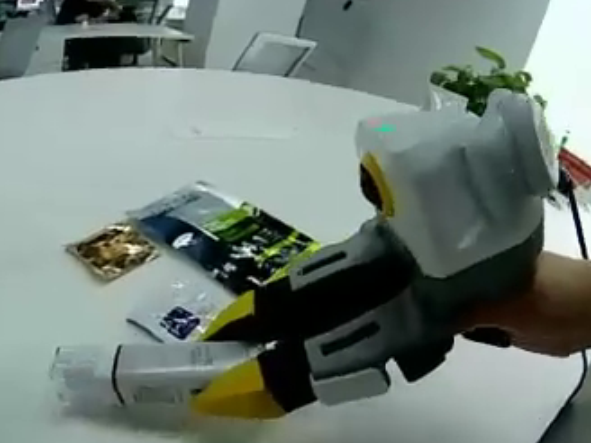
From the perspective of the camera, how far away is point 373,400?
0.240 metres

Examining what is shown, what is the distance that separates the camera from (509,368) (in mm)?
305

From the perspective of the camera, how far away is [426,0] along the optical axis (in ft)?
8.501

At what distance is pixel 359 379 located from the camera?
14.8cm

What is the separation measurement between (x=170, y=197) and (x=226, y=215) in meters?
0.066

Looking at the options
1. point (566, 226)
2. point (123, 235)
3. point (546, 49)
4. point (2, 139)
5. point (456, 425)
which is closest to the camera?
point (456, 425)

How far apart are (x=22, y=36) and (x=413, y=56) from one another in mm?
2681

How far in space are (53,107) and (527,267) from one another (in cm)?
75.3

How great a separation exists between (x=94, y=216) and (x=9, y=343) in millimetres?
164

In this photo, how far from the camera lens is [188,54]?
287.9cm

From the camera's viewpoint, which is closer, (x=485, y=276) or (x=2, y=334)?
(x=485, y=276)

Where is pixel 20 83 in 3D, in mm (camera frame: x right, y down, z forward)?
(-673, -393, 734)

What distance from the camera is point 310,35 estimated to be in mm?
3569

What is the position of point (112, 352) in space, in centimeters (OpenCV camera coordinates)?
(-10.4, 6.9, 18.8)

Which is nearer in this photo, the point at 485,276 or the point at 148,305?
the point at 485,276

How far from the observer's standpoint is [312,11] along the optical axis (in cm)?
349.3

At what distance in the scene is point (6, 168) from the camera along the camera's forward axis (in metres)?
0.380

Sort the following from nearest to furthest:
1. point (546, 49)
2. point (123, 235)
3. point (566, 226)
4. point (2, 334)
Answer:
1. point (2, 334)
2. point (123, 235)
3. point (566, 226)
4. point (546, 49)

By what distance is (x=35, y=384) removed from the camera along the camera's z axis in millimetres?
178

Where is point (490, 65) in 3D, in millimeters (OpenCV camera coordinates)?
(1364, -1185, 2314)

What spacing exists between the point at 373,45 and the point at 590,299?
335.8 centimetres

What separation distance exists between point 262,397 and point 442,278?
0.311 feet

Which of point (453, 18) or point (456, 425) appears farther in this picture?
point (453, 18)
